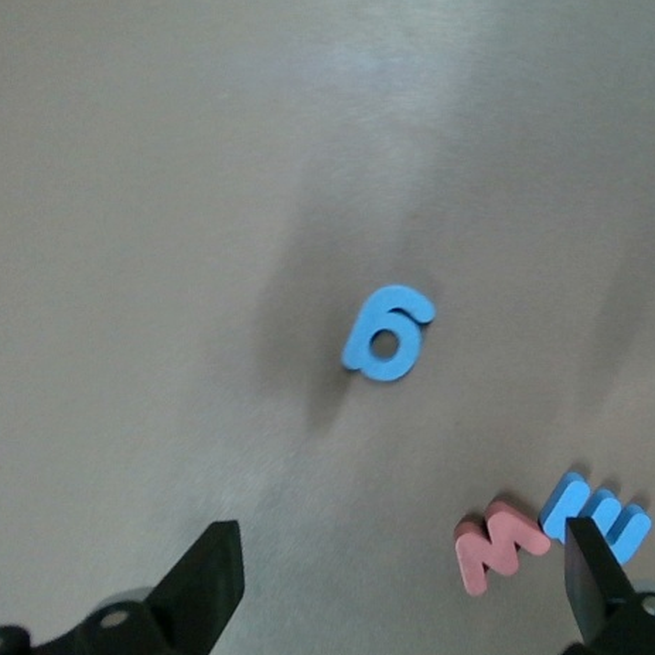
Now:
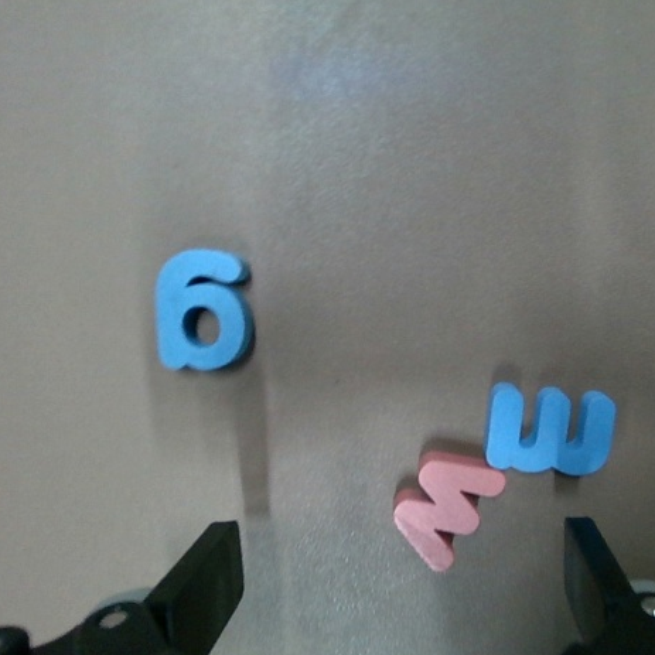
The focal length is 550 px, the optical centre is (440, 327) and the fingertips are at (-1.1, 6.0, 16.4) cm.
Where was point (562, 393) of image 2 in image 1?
[617, 501]
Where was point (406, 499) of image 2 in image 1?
[471, 532]
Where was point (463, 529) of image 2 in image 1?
[503, 570]
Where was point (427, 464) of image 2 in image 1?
[499, 512]
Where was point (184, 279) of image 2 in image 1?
[388, 306]
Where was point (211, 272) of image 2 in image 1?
[411, 309]
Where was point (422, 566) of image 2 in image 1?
[459, 586]
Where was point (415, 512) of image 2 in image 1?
[473, 544]
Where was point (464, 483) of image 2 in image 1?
[519, 537]
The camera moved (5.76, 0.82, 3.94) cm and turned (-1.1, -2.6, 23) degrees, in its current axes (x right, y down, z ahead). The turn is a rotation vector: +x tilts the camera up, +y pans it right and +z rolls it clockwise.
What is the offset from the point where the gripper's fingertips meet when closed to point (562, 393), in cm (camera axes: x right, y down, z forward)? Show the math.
Match in image 1: (617, 501)
Lens distortion: small
Corrected for the turn = (617, 501) rotated by (1.1, 2.6, -23) degrees = (696, 404)
Disparity in x = 696 - 562 = 134 px
Pixels from centre = 696 - 440 = 256 px
Depth = (focal length · move right - pixels from centre · move ahead) / disparity = (550 · 5.76 - 256 · 3.94) / 134 = (3168 - 1008.64) / 134 = 2159.36 / 134 = 16.1 cm
Right of the camera = (x - centre x) · depth / focal length = (562 - 440) · 16.1 / 550 = 3.6 cm
Down from the camera = (y - centre y) · depth / focal length = (393 - 327) · 16.1 / 550 = 1.9 cm
From the fingertips = (right, down, depth) - fingertips = (3.6, 1.9, 16.1) - (-1.1, 6.0, 16.4) = (4.7, -4.1, -0.3) cm
Between the fingers? no
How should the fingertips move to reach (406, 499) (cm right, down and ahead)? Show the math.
Match in image 1: (471, 532)
Lens distortion: small
Corrected for the turn = (471, 532) rotated by (1.1, 2.6, -23) degrees = (571, 488)
Disparity in x = 571 - 406 = 165 px
Pixels from centre = 571 - 440 = 131 px
Depth = (focal length · move right - pixels from centre · move ahead) / disparity = (550 · 5.76 - 131 · 3.94) / 165 = (3168 - 516.14) / 165 = 2651.86 / 165 = 16.1 cm
Right of the camera = (x - centre x) · depth / focal length = (406 - 440) · 16.1 / 550 = -1.0 cm
Down from the camera = (y - centre y) · depth / focal length = (499 - 327) · 16.1 / 550 = 5.0 cm
From the fingertips = (right, down, depth) - fingertips = (-1.0, 5.0, 16.1) - (-1.1, 6.0, 16.4) = (0.1, -1.0, -0.3) cm
Between the fingers? yes
